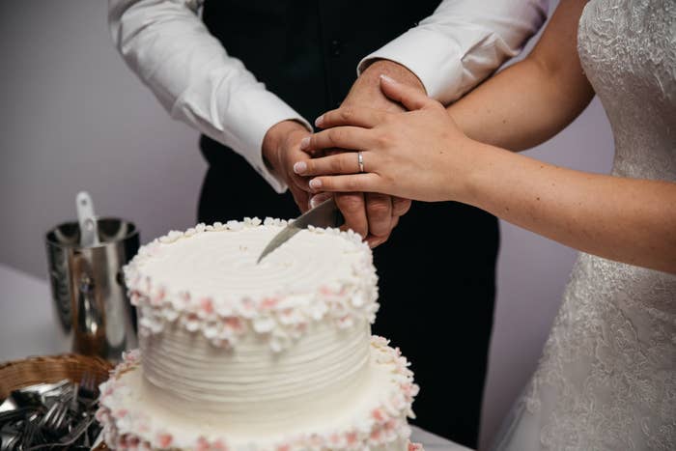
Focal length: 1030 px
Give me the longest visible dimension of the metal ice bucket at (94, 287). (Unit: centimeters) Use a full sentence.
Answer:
The object referred to as the metal ice bucket at (94, 287) is roughly 18.0 centimetres long.
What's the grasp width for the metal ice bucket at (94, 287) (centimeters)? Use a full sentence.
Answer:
Edge to edge, the metal ice bucket at (94, 287) spans 9.6 centimetres.
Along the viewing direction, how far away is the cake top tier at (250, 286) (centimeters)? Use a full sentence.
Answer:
In camera coordinates, the cake top tier at (250, 286) has a depth of 88.6 centimetres.
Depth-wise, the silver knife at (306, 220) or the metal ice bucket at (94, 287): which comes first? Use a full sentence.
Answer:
Of the metal ice bucket at (94, 287) and the silver knife at (306, 220), the one nearer the lens is the silver knife.
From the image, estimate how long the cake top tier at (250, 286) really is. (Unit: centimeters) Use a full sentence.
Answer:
In real life, the cake top tier at (250, 286) is about 21.7 centimetres long.
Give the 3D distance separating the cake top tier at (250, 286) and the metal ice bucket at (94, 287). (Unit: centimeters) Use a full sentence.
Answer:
Going straight from the cake top tier at (250, 286) to the metal ice bucket at (94, 287) covers 52.0 centimetres.
